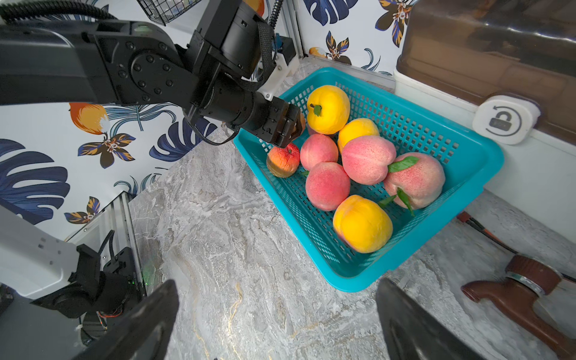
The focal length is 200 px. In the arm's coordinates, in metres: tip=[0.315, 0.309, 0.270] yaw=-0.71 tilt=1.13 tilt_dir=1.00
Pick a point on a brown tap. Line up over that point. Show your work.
Brown tap: pixel (505, 294)
Going straight down, the gripper lands at: (330, 323)
Error right in the picture ≈ 0.207 m
Error up in the picture ≈ 0.024 m
Picture right, in the arm's axes = (cos(yaw), sin(yaw)) = (cos(-0.71), sin(-0.71)) = (0.758, -0.652)
Picture up, in the arm's axes = (-sin(yaw), cos(yaw)) = (0.652, 0.758)
Move = error right * picture right + error up * picture up = 0.207 * (0.758, -0.652) + 0.024 * (0.652, 0.758) = (0.173, -0.117) m
Target = tip + move = (0.315, 0.309) + (0.173, -0.117) = (0.488, 0.192) m
Distance to move = sqrt(0.173^2 + (-0.117)^2) = 0.209 m
Lined up already (within 0.02 m)? 0.209 >= 0.02, so no
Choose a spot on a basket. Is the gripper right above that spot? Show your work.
Basket: pixel (471, 158)
Going straight down, the gripper lands at: (330, 323)
Error right in the picture ≈ 0.215 m
Error up in the picture ≈ 0.164 m
Picture right, in the arm's axes = (cos(yaw), sin(yaw)) = (cos(-0.71), sin(-0.71)) = (0.758, -0.652)
Picture up, in the arm's axes = (-sin(yaw), cos(yaw)) = (0.652, 0.758)
Move = error right * picture right + error up * picture up = 0.215 * (0.758, -0.652) + 0.164 * (0.652, 0.758) = (0.270, -0.016) m
Target = tip + move = (0.315, 0.309) + (0.270, -0.016) = (0.585, 0.293) m
Distance to move = sqrt(0.270^2 + (-0.016)^2) = 0.270 m
Lined up (within 0.02 m)? 0.270 >= 0.02, so no
